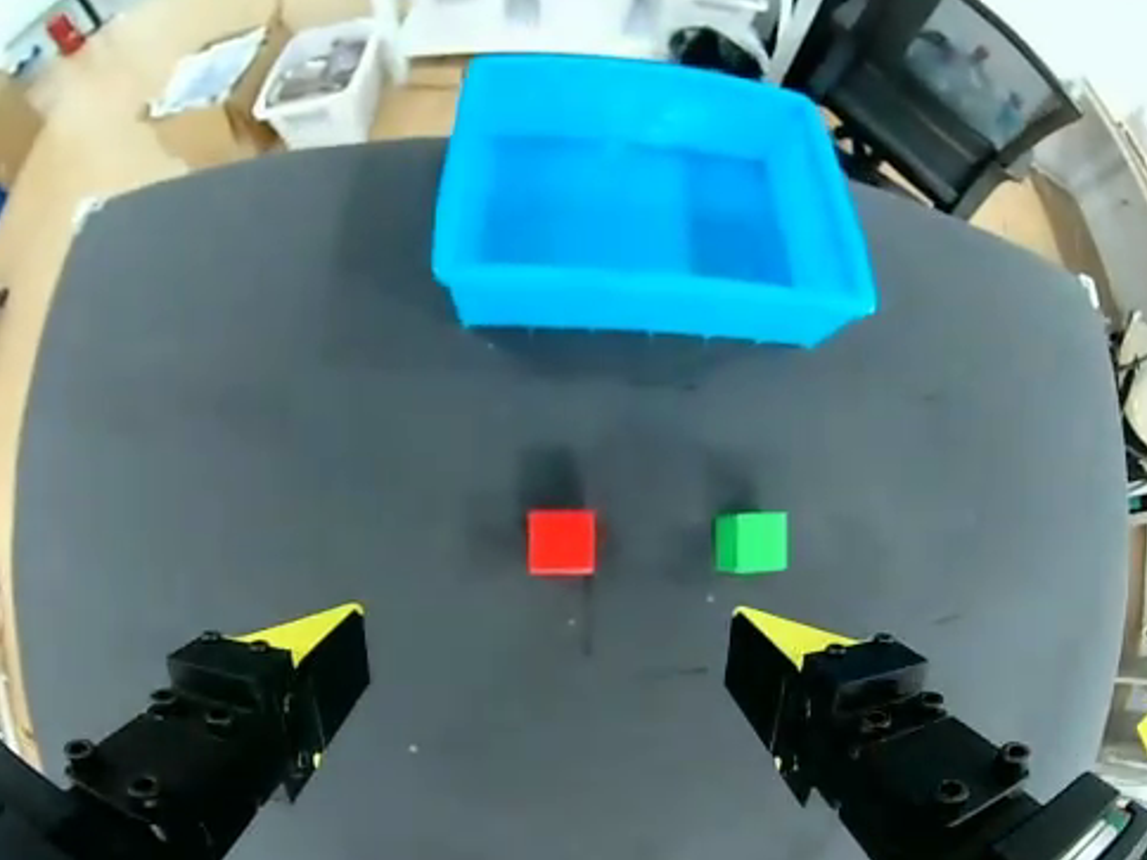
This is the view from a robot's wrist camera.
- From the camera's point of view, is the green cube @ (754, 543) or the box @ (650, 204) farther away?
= box
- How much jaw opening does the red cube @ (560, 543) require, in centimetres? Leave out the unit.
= 3.2
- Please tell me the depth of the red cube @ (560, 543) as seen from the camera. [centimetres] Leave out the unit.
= 23.1
